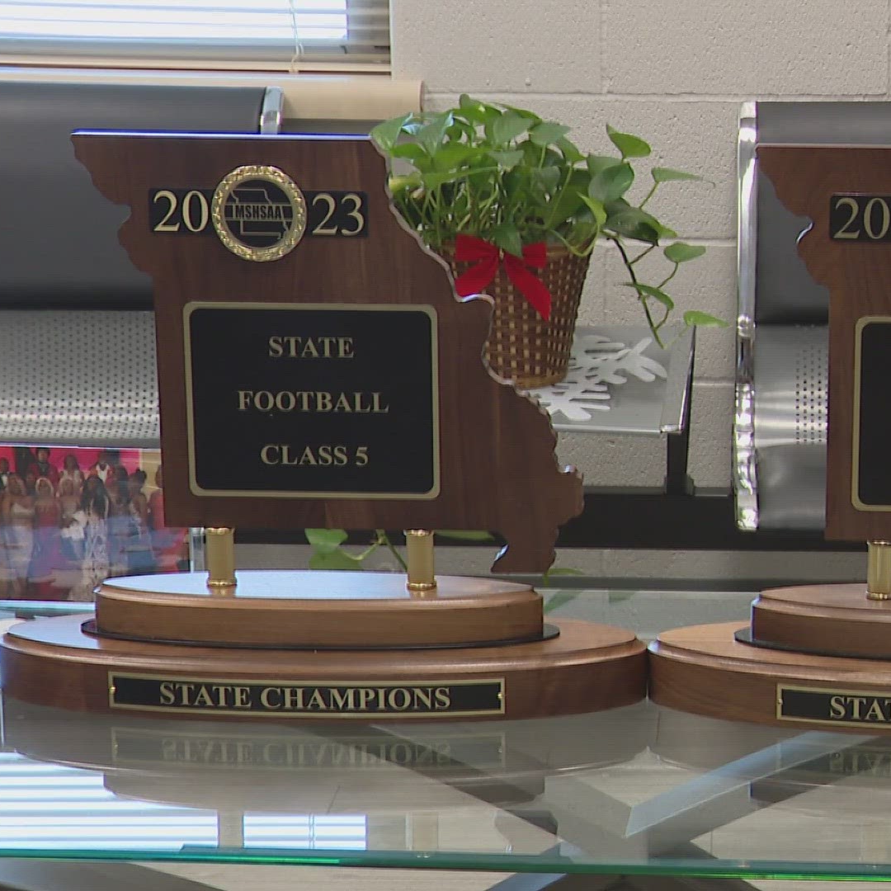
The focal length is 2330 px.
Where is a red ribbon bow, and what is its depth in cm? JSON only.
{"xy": [514, 270], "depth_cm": 214.5}
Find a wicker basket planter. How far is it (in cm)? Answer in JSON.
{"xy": [525, 325], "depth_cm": 252.8}
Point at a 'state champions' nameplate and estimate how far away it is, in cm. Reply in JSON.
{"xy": [306, 698], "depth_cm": 156.0}
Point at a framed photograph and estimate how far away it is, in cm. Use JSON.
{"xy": [66, 519], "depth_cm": 185.8}
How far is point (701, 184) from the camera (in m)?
3.244
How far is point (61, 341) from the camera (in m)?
3.010
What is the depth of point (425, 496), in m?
1.606
